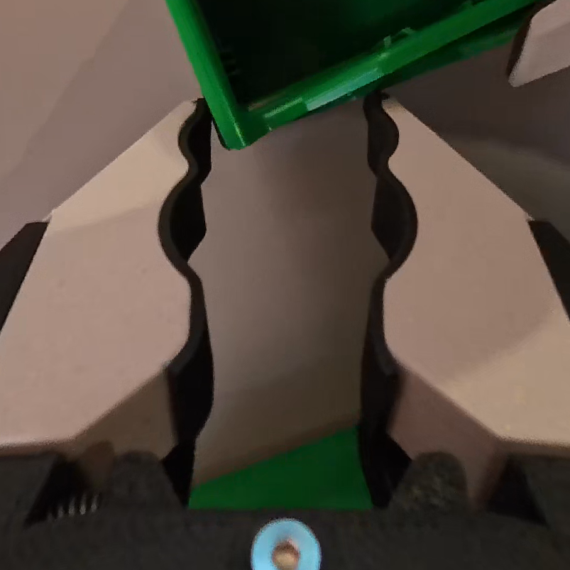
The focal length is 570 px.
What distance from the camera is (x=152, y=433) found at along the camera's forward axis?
7.6 cm

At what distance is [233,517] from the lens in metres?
0.06

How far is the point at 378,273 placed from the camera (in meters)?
0.25

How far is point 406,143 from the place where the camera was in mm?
109

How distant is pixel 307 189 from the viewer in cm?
24.1

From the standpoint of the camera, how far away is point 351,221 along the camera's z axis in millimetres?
246

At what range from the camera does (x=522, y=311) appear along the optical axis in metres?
0.08

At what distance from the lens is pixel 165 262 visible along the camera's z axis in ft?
0.28

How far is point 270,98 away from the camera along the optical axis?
0.407ft
